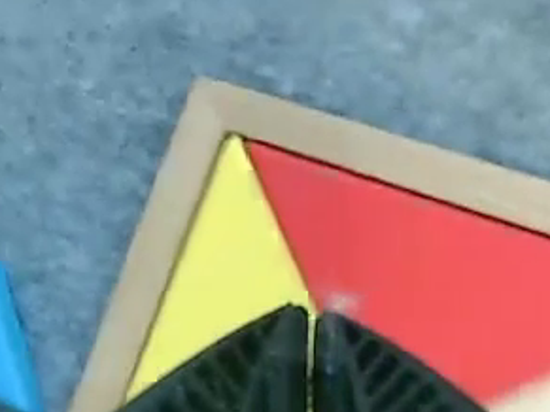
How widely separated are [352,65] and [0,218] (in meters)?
0.084

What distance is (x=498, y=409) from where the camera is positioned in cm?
16.5

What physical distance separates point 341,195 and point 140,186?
4.6 cm

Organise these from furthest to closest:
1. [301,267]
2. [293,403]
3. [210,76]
[210,76], [301,267], [293,403]

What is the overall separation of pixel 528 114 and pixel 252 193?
60mm

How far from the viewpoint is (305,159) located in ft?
0.573

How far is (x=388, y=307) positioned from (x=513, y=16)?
68 mm

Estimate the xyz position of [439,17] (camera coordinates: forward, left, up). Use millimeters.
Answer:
(182, -36, 41)

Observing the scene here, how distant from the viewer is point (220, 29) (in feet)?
0.629

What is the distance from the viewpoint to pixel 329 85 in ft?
0.605

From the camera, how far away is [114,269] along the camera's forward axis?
0.618 feet

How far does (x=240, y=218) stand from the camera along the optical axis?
0.573 ft

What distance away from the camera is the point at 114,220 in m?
0.190

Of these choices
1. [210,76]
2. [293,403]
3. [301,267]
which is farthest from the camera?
[210,76]

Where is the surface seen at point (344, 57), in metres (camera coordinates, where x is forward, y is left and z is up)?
(0.185, -0.015, 0.032)

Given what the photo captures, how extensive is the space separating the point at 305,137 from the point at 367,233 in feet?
0.078

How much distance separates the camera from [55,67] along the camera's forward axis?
0.198m

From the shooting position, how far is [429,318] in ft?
0.535

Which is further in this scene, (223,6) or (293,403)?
(223,6)

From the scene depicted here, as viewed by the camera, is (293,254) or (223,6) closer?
(293,254)

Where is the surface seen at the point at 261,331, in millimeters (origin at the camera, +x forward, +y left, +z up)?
(118, 2, -17)

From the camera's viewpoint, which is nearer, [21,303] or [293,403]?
[293,403]

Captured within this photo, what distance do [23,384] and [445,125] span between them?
0.102 metres
